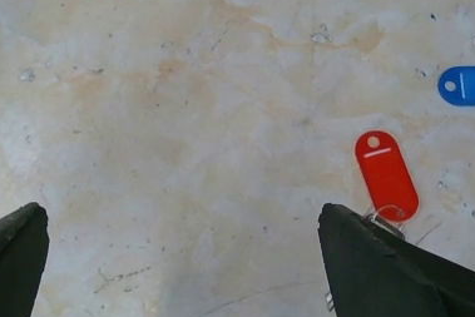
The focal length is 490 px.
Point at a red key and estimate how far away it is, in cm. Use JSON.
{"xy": [379, 155], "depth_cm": 25.4}
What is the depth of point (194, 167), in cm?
26.6
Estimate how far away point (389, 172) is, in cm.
25.1
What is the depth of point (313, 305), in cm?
24.4
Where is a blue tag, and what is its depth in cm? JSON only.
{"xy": [465, 85], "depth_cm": 25.6}
